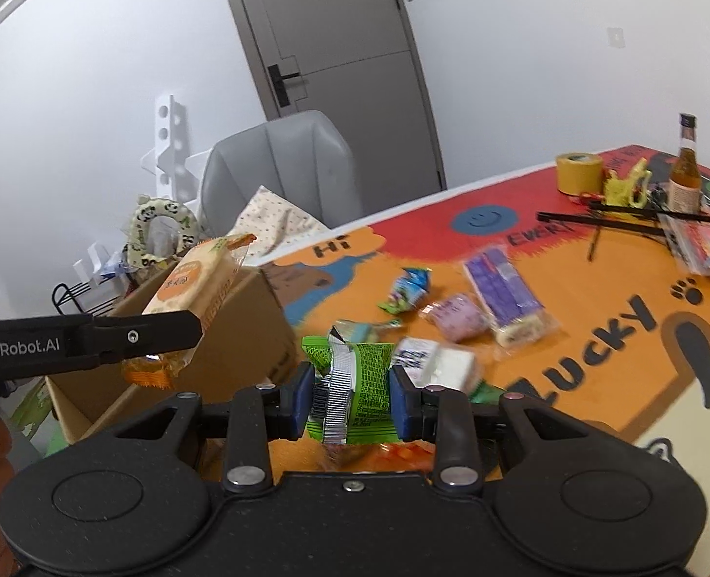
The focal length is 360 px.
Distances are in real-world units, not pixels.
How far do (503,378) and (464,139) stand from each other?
163.7 centimetres

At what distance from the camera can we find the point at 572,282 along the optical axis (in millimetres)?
322

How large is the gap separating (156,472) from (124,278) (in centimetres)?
223.2

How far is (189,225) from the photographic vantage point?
1560 mm

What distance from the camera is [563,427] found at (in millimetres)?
73

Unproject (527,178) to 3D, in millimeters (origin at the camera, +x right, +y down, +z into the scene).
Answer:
(300, -190, 560)

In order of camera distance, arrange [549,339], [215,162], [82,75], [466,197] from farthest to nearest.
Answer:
[82,75] > [215,162] > [466,197] > [549,339]

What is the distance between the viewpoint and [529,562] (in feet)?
0.116

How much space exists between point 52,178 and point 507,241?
2308 millimetres

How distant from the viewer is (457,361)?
26.1 centimetres

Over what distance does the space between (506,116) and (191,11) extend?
5.277 feet

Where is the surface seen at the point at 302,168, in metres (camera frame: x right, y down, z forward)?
(-0.158, -0.359, 1.040)

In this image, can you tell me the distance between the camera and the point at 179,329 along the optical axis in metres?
0.142

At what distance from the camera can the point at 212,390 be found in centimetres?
25.0

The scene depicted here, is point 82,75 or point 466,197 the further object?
point 82,75

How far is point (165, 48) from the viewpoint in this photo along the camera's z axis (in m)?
1.378

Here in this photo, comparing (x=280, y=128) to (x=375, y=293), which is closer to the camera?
(x=375, y=293)

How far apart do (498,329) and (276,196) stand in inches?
34.59

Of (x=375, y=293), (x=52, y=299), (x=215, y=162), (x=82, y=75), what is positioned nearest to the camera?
(x=375, y=293)

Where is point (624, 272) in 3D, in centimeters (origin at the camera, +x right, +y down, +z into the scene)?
(28.4, -1.6, 30.7)

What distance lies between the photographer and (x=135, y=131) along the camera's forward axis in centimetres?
154.7

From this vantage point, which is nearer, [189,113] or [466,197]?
[466,197]

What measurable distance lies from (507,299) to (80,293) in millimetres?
2443
